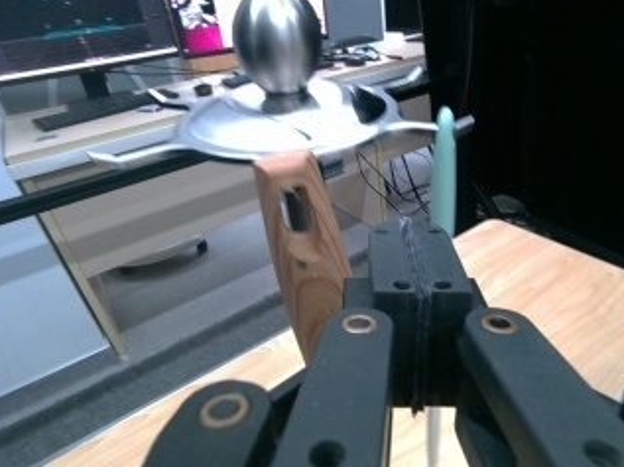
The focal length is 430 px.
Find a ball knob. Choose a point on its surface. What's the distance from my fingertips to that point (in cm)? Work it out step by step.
Where the fingertips would meet: pixel (397, 259), depth ≈ 11.4 cm
Ball knob: pixel (278, 40), depth ≈ 14.0 cm
Ahead = object depth - fingertip depth = 14.0 - 11.4 = 2.6 cm
Right of the fingertips ≈ -3.7 cm
Down from the fingertips ≈ -7.0 cm
Total distance = sqrt(ahead^2 + right^2 + down^2) = sqrt(2.6^2 + (-3.7)^2 + (-7.0)^2) = 8.3 cm
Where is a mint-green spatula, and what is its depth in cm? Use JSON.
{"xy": [445, 172], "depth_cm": 14.9}
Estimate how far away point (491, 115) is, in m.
1.61
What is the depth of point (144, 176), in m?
1.01
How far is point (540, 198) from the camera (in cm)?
169.0
